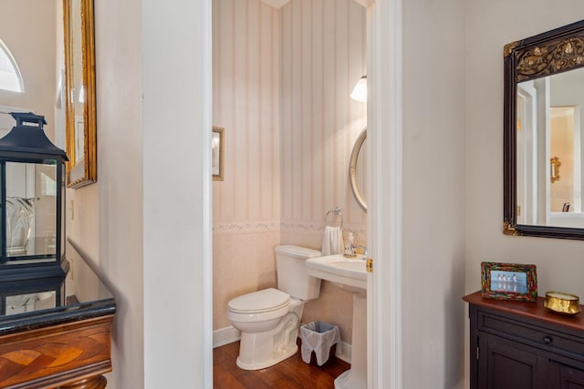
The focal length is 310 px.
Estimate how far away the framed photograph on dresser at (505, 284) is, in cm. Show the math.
Endpoints: (481, 280), (537, 283)
True size ≈ 26.9 cm
Size in the image = √((537 - 481)² + (283 - 280)²) = 56 px
Distance from the camera = focal length · true size / size in the image = 310 · 26.9 / 56 = 148.9 cm
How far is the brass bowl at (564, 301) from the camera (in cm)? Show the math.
Endpoints: (543, 302), (580, 308)
True size ≈ 15.5 cm
Size in the image = √((580 - 543)² + (308 - 302)²) = 37 px
Distance from the camera = focal length · true size / size in the image = 310 · 15.5 / 37 = 129.9 cm
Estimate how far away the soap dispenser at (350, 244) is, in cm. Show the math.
Endpoints: (350, 231), (349, 257)
True size ≈ 18.6 cm
Size in the image = √((350 - 349)² + (257 - 231)²) = 26 px
Distance from the camera = focal length · true size / size in the image = 310 · 18.6 / 26 = 221.8 cm
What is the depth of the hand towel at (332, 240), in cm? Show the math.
Endpoints: (330, 225), (330, 255)
True size ≈ 22.5 cm
Size in the image = 255 - 225 = 30 px
Distance from the camera = focal length · true size / size in the image = 310 · 22.5 / 30 = 232.5 cm
